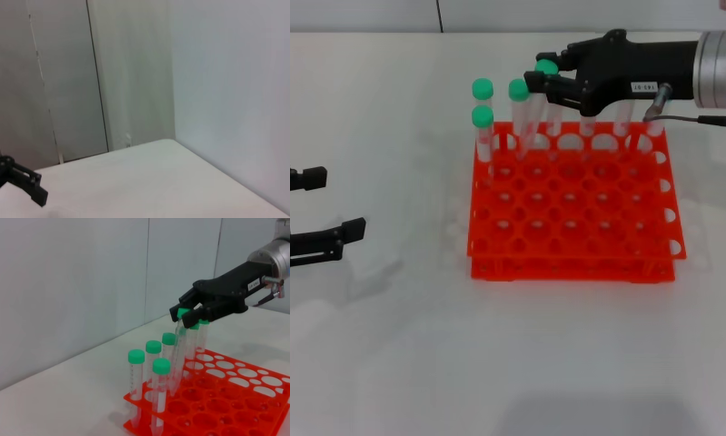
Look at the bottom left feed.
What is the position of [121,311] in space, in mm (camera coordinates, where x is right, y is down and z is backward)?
(-55, -34, -651)

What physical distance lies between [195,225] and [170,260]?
0.459ft

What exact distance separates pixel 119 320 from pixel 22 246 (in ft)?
0.918

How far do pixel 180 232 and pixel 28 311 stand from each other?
1.496ft

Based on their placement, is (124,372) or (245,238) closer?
(124,372)

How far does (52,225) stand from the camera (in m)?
0.458

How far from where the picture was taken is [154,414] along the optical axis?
0.345 m

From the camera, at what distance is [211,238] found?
89.4cm

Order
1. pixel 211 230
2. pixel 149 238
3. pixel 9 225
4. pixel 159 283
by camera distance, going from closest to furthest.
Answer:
1. pixel 9 225
2. pixel 149 238
3. pixel 159 283
4. pixel 211 230

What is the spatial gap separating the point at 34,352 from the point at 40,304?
0.087m

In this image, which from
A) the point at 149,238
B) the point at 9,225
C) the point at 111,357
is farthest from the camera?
the point at 149,238

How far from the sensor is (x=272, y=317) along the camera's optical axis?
2.760 feet

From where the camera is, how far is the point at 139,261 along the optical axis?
0.650 meters

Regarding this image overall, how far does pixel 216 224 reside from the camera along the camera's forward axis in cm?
89.6

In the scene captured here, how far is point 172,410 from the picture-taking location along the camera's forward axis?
0.366 metres

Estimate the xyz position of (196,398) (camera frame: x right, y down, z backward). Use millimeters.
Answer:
(70, 98, -385)

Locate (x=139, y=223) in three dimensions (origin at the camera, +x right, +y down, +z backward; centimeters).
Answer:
(-1.2, -22.4, -61.5)

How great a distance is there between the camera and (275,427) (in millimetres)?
380

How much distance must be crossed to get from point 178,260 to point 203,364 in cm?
39.9

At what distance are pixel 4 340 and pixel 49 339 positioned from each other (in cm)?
8.1

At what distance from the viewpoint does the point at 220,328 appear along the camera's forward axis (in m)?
0.740

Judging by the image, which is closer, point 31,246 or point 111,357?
point 31,246

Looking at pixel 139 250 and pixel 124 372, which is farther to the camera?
pixel 139 250
